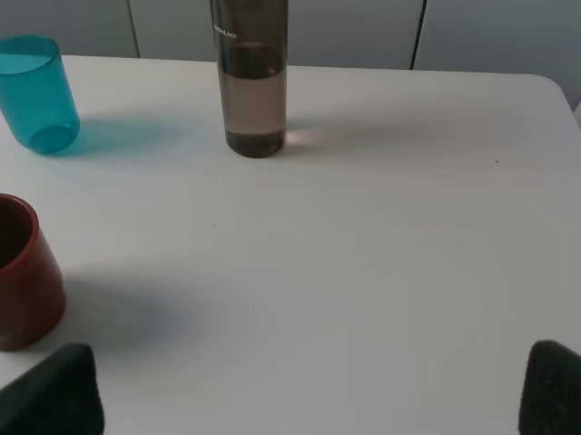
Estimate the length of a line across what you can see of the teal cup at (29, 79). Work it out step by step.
True span ~ 11.1 cm
Endpoints: (16, 35), (51, 153)
Apparent span = sqrt((51 - 16)**2 + (153 - 35)**2) = 123 px
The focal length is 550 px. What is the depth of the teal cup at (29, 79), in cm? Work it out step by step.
Distance from the camera = focal length * true span / apparent span = 550 * 11.1 / 123 = 49.6 cm
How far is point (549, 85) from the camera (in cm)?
65.1
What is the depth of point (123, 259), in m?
0.453
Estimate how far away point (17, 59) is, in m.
0.516
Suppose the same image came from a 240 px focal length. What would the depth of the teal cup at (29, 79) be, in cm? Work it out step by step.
Distance from the camera = focal length * true span / apparent span = 240 * 11.1 / 123 = 21.7 cm
